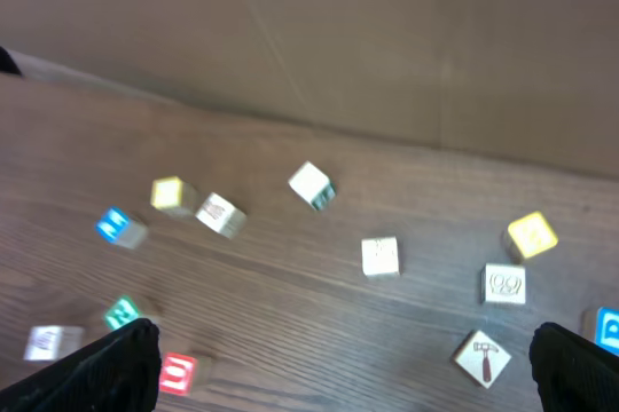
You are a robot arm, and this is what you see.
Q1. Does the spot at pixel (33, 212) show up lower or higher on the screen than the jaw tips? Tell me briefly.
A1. The spot at pixel (33, 212) is higher in the photo.

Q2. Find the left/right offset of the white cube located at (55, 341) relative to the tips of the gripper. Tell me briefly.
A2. Looks like 11 inches to the left.

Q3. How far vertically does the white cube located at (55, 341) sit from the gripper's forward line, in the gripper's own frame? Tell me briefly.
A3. Roughly 8 inches down.

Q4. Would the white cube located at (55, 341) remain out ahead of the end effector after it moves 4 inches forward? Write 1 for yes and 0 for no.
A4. 1

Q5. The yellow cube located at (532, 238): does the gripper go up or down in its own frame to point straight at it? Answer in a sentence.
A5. Move down.

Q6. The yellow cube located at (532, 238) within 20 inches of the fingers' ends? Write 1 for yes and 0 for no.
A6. 1

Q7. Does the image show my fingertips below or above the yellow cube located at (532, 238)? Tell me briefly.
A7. The fingertips appear below the yellow cube located at (532, 238) in the image.

